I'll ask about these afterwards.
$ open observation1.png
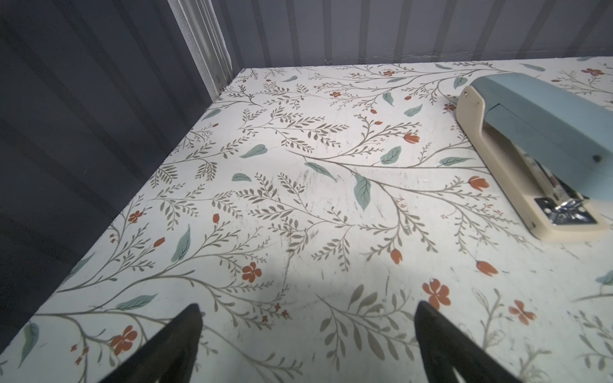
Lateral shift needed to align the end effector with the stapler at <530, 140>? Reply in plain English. Looks like 16 cm right.
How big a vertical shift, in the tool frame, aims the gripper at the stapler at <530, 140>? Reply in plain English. That's 5 cm up, gripper frame.
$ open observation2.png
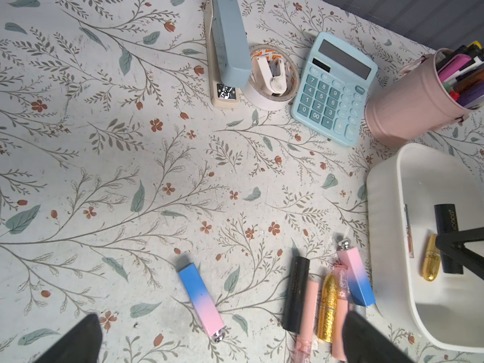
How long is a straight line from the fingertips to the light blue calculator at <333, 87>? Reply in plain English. Around 40 cm to the light blue calculator at <333, 87>.
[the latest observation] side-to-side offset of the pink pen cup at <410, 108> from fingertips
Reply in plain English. Roughly 28 cm right for the pink pen cup at <410, 108>.
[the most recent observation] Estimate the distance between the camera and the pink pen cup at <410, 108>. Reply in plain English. It's about 36 cm away.
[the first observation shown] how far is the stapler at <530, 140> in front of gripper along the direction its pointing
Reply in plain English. Approximately 9 cm.
